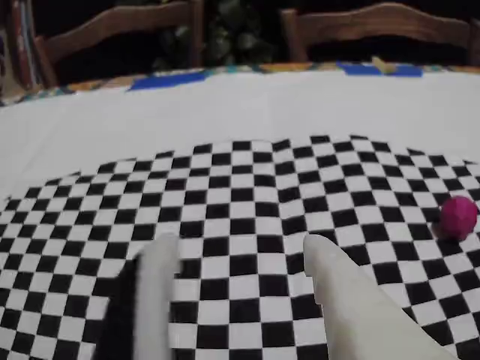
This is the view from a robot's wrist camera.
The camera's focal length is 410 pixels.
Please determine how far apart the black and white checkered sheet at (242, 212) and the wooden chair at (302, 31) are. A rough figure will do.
Best guess: 44cm.
